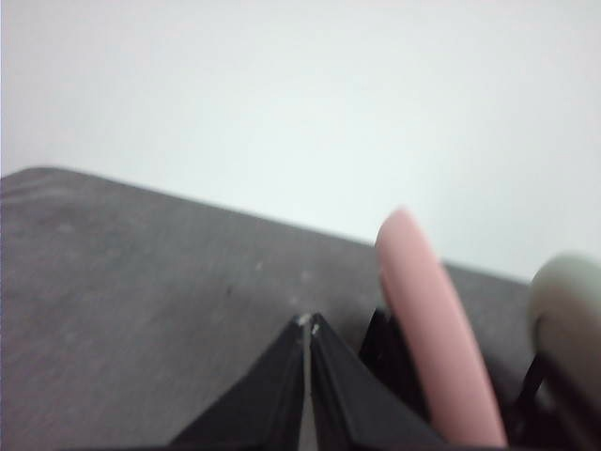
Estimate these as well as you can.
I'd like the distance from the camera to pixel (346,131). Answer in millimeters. Approx. 695 millimeters.
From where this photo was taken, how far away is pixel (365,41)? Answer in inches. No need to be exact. Approx. 25 inches.
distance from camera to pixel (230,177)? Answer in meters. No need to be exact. Approx. 0.72 meters.
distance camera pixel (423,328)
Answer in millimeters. Approx. 255 millimeters.
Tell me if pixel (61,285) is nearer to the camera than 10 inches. No.
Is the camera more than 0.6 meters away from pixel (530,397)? No.
